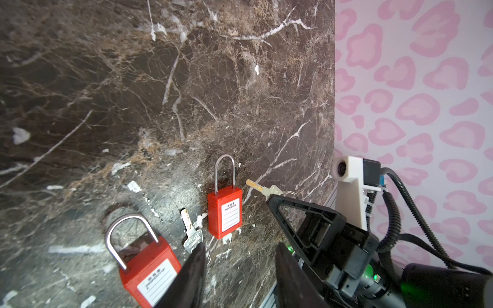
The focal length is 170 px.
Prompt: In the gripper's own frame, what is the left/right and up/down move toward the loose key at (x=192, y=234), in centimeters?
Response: Move the gripper 4.9 centimeters to the left and 7.0 centimeters down.

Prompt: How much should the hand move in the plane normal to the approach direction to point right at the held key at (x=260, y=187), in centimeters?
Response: Aligning the claw with the held key at (x=260, y=187) in the gripper's frame takes 2.9 centimeters to the right and 5.2 centimeters down.

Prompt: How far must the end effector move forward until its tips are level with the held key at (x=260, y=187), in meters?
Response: Looks like 0.123 meters.

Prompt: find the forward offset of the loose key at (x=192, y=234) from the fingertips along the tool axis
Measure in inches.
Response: 2.8 inches along the approach axis.

